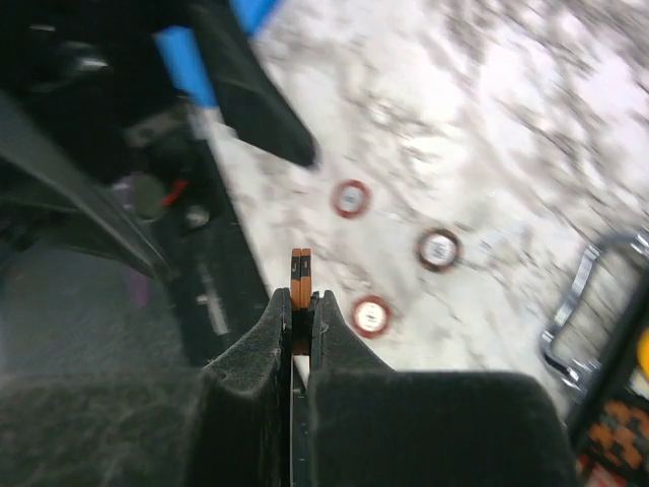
distance camera to the point at x=370, y=249 ... 39 cm
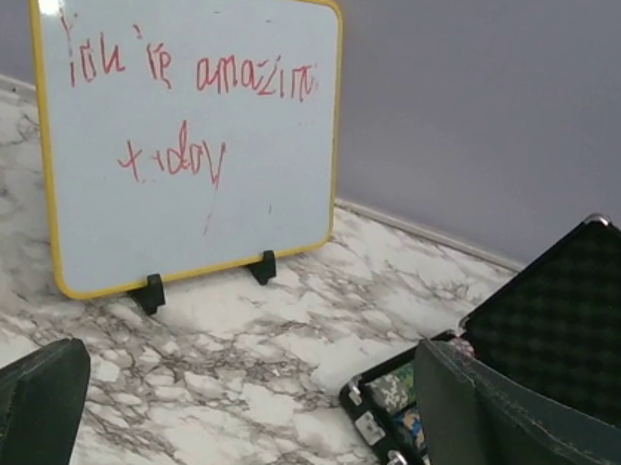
distance camera to the point at x=510, y=347 ... 70 cm
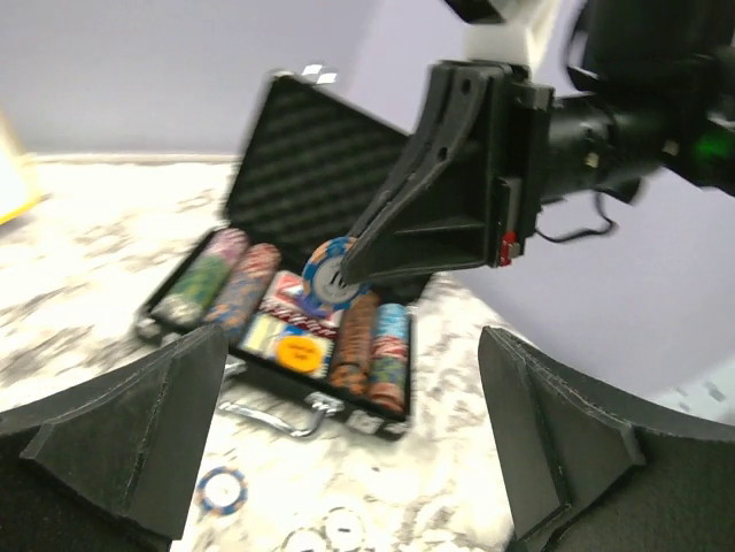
distance camera to the point at x=46, y=416 ... 8 cm
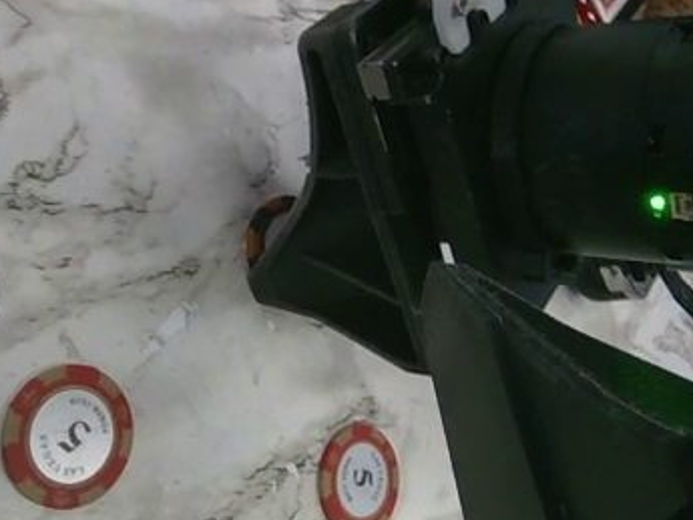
distance camera to the point at x=340, y=213 ... 23 cm
